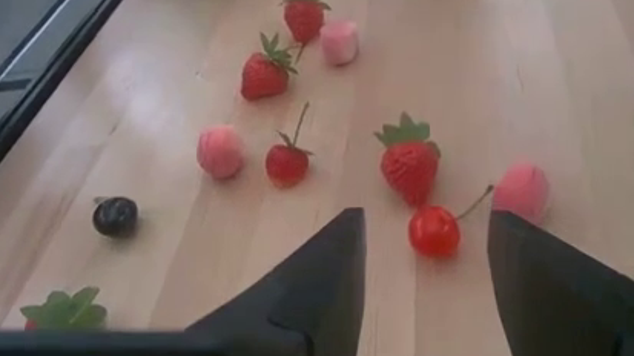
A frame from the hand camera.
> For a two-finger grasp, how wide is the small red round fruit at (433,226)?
0.025 metres
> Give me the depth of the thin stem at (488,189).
0.279 metres
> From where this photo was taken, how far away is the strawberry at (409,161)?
0.269 metres
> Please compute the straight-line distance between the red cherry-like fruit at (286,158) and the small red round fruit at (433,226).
0.107 metres
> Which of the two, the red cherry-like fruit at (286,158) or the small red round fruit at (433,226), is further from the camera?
the red cherry-like fruit
